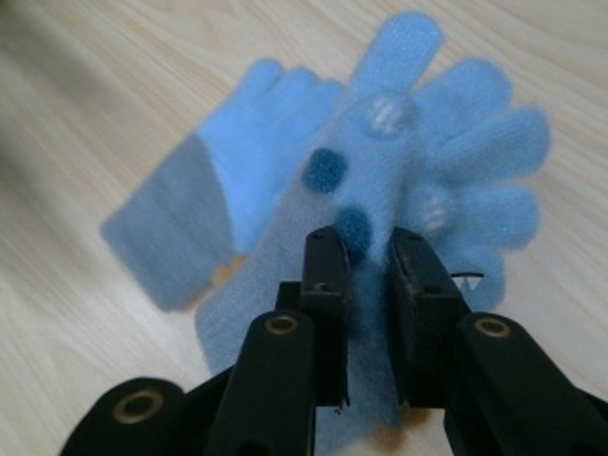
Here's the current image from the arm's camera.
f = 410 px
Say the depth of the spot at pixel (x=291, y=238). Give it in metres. roughly 0.094 m
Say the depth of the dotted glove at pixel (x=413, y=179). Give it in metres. roughly 0.089 m
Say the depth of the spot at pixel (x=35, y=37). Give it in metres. roughly 0.249 m
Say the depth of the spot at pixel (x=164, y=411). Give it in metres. roughly 0.054 m
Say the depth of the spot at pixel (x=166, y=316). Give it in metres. roughly 0.201 m
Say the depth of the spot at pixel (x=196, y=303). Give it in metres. roughly 0.200 m
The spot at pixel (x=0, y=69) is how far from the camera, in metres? roughly 0.246 m
